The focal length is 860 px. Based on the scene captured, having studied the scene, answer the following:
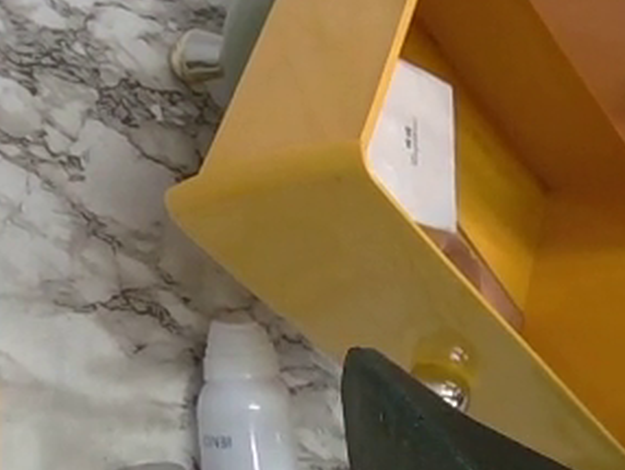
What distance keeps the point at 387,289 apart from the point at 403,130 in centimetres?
5.6

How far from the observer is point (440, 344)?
29.1 cm

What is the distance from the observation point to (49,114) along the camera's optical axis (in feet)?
1.176

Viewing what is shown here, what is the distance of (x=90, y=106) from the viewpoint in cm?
37.6

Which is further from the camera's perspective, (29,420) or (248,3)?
(248,3)

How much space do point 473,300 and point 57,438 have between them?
0.594 ft

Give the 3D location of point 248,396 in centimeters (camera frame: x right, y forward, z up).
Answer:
(-2.9, 37.5, -7.1)

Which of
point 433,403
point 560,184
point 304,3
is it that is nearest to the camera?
point 433,403

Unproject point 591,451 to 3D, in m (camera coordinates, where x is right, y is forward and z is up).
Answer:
(0.101, 0.330, -0.080)

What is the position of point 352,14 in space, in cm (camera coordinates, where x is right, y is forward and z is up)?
(1.2, 27.6, 6.9)

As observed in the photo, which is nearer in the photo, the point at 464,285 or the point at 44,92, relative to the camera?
the point at 464,285

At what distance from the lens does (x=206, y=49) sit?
40.6cm

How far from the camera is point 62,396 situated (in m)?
0.344

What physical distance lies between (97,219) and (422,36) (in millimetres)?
168

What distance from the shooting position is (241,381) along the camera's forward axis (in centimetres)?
37.6

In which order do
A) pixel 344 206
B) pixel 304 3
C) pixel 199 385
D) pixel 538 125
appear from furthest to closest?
pixel 538 125, pixel 199 385, pixel 304 3, pixel 344 206

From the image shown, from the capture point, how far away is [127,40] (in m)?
0.399

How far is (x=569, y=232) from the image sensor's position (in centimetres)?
45.2

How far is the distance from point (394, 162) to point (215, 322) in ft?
0.452

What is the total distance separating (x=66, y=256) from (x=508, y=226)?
0.712ft

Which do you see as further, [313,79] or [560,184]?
[560,184]

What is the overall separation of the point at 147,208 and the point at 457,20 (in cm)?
16.0

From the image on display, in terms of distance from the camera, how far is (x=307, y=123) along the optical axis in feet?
0.830
